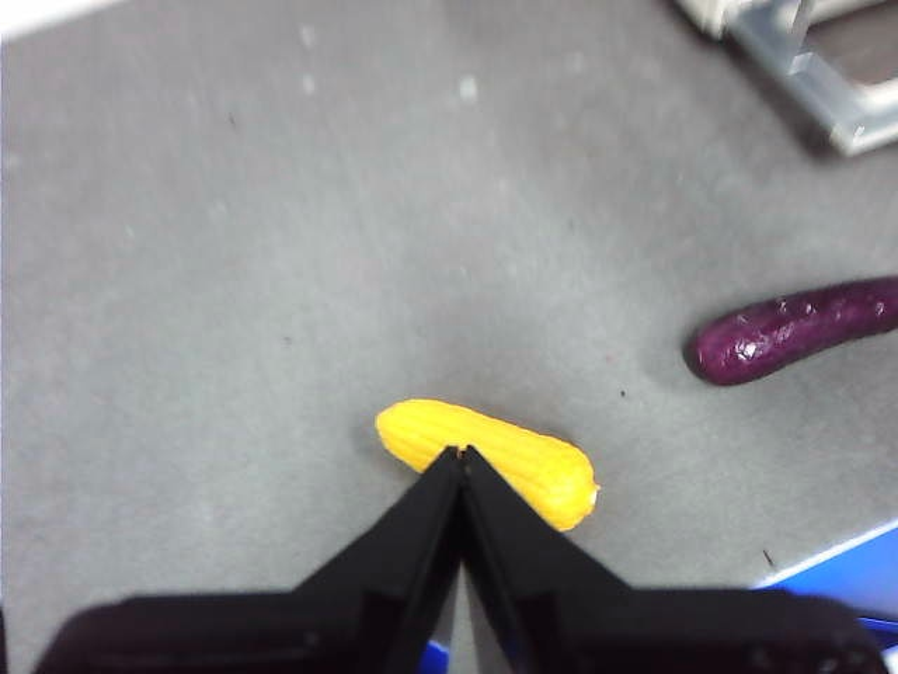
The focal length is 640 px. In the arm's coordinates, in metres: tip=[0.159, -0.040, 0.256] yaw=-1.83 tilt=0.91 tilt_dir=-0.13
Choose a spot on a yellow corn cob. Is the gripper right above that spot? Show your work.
Yellow corn cob: pixel (547, 469)
Spot straight below the gripper: (541, 636)
Gap right in the image: about 0.012 m
Gap up in the image: about 0.077 m
Image right, in the arm's axes = (cos(yaw), sin(yaw)) = (cos(-1.83), sin(-1.83)) = (-0.256, -0.967)
Image up, in the arm's axes = (-sin(yaw), cos(yaw)) = (0.967, -0.256)
Move = gap right * image right + gap up * image up = 0.012 * (-0.256, -0.967) + 0.077 * (0.967, -0.256) = (0.071, -0.031) m
Target = tip + move = (0.159, -0.040) + (0.071, -0.031) = (0.230, -0.071) m
Distance to move = sqrt(0.071^2 + (-0.031)^2) = 0.077 m
Lined up (within 0.02 m)? 0.077 >= 0.02, so no
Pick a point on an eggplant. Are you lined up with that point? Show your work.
Eggplant: pixel (755, 340)
Spot straight below the gripper: (541, 636)
Gap right in the image: about 0.134 m
Gap up in the image: about 0.144 m
Image right, in the arm's axes = (cos(yaw), sin(yaw)) = (cos(-1.83), sin(-1.83)) = (-0.256, -0.967)
Image up, in the arm's axes = (-sin(yaw), cos(yaw)) = (0.967, -0.256)
Move = gap right * image right + gap up * image up = 0.134 * (-0.256, -0.967) + 0.144 * (0.967, -0.256) = (0.105, -0.166) m
Target = tip + move = (0.159, -0.040) + (0.105, -0.166) = (0.264, -0.206) m
Distance to move = sqrt(0.105^2 + (-0.166)^2) = 0.196 m
Lined up (within 0.02 m)? 0.196 >= 0.02, so no
